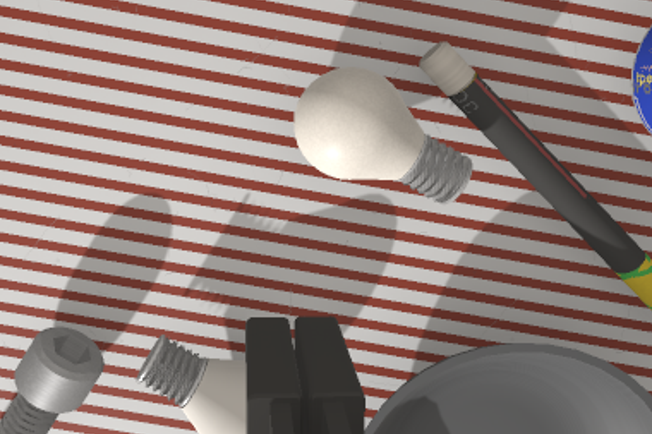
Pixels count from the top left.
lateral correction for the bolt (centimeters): 8 to the left
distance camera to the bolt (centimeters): 17
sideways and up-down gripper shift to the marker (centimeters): 9 to the right, 3 up
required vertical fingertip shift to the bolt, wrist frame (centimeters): 4 down
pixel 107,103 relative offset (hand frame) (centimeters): 6 to the left, 6 up, 6 forward
